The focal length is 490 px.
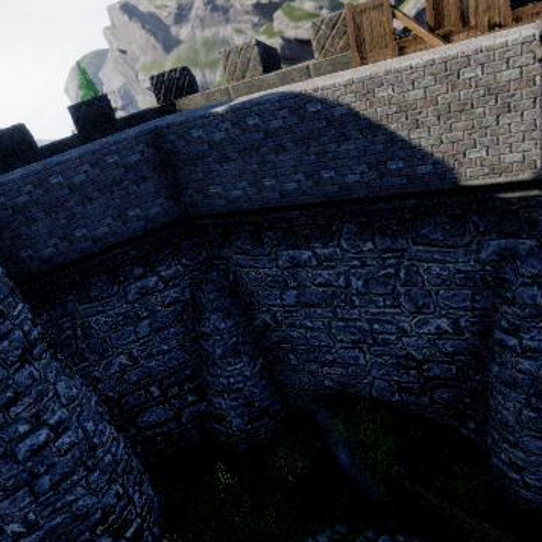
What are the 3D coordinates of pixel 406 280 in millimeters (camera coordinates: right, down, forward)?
(3255, 233, 12519)

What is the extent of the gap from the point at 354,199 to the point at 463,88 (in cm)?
304

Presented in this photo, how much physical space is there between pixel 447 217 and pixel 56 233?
957 cm

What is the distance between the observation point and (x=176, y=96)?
53.5 feet

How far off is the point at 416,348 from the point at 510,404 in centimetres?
248

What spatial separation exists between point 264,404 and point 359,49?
10.7m

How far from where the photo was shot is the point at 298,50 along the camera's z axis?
65.6 metres

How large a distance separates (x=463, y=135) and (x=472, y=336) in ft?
17.0

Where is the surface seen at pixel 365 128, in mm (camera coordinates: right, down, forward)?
(1885, -2964, 10470)

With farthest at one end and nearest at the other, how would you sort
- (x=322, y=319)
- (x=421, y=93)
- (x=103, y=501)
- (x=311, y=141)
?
(x=322, y=319)
(x=103, y=501)
(x=311, y=141)
(x=421, y=93)

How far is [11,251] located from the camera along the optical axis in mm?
12011

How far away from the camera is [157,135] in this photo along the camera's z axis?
12.4 m

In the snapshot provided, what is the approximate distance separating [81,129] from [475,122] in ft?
38.9

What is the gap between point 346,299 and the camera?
1349cm

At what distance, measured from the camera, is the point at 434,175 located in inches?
412

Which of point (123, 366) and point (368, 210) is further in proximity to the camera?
point (123, 366)

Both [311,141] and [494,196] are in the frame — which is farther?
[311,141]

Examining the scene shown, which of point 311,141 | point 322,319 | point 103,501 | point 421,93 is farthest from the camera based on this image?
point 322,319

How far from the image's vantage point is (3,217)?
460 inches

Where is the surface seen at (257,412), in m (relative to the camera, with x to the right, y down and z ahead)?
(-0.51, 4.50, 15.46)

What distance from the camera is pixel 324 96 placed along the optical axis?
1043cm

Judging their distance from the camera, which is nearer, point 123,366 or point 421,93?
point 421,93

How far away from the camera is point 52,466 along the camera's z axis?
36.5ft
